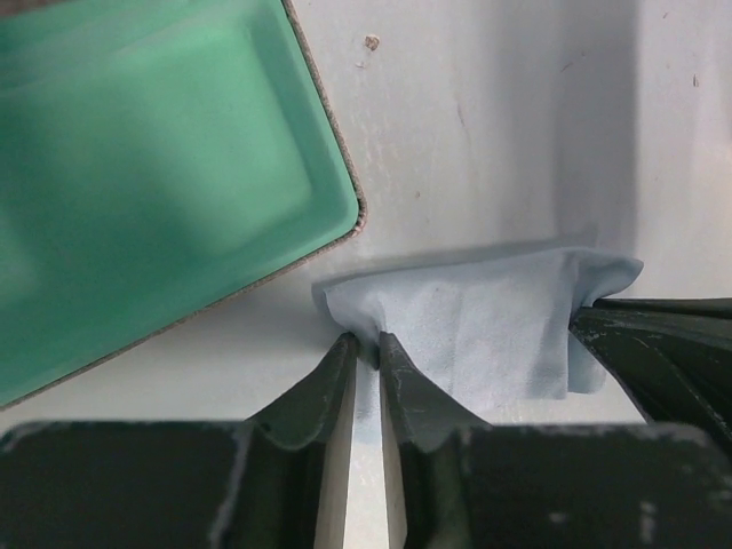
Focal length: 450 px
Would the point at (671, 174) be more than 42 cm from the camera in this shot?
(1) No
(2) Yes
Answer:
(1)
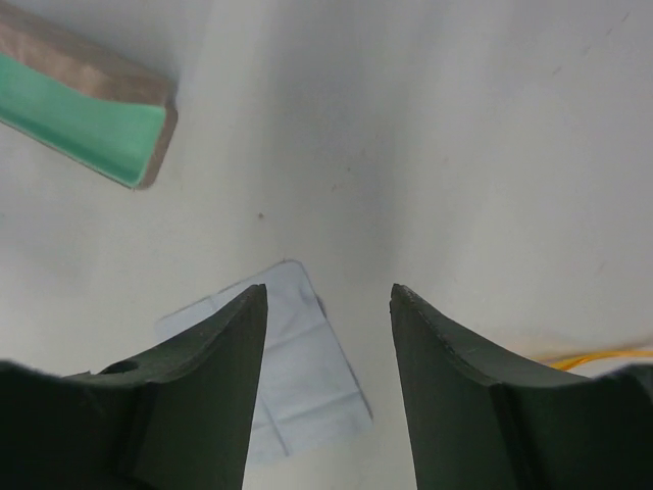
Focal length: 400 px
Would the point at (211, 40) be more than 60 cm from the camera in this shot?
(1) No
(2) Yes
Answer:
(1)
